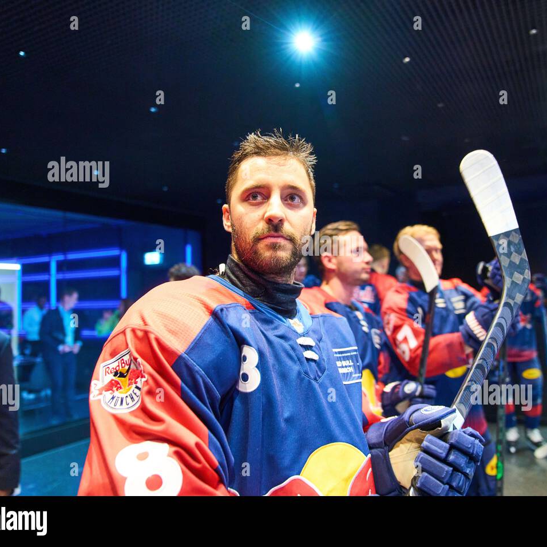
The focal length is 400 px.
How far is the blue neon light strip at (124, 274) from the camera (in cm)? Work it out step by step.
Edges: (123, 250), (123, 298)
True size ≈ 31.2 cm
Apparent size = 298 - 250 = 48 px
Depth = focal length * true size / apparent size = 400 * 31.2 / 48 = 260.0 cm
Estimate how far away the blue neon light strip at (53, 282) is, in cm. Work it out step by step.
Edges: (53, 257), (53, 306)
True size ≈ 39.0 cm
Apparent size = 306 - 257 = 49 px
Depth = focal length * true size / apparent size = 400 * 39.0 / 49 = 318.4 cm
